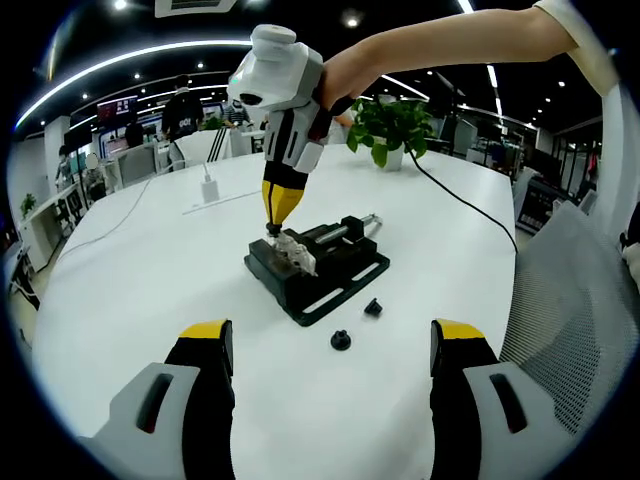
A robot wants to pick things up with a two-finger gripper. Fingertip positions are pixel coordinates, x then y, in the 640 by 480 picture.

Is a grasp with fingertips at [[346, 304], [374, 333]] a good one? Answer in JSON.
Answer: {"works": false, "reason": "misses"}

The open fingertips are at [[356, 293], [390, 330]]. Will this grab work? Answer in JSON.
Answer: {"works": true}

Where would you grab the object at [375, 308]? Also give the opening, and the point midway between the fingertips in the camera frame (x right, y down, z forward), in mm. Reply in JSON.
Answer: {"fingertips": [[355, 307], [390, 315]], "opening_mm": 38, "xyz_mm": [45, 81, 204]}

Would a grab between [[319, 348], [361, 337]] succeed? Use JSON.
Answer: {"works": true}

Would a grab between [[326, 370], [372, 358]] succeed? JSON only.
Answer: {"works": false, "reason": "misses"}

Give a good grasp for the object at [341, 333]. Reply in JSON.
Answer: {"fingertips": [[337, 323], [346, 362]]}

